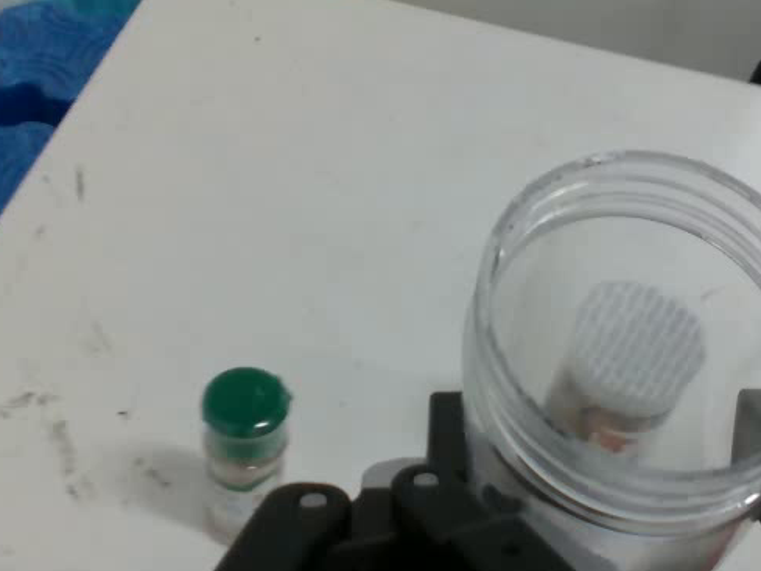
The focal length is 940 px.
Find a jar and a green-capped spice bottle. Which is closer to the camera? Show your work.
Jar: at (663, 224), depth ≈ 19.0 cm
Green-capped spice bottle: at (245, 402), depth ≈ 39.8 cm
Depths: 19.0 < 39.8
Answer: jar
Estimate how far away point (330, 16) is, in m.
0.754
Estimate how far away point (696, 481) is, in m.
0.151
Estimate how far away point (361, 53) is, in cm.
73.0
